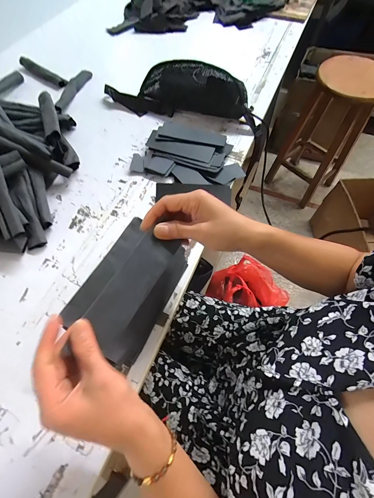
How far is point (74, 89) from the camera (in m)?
0.67
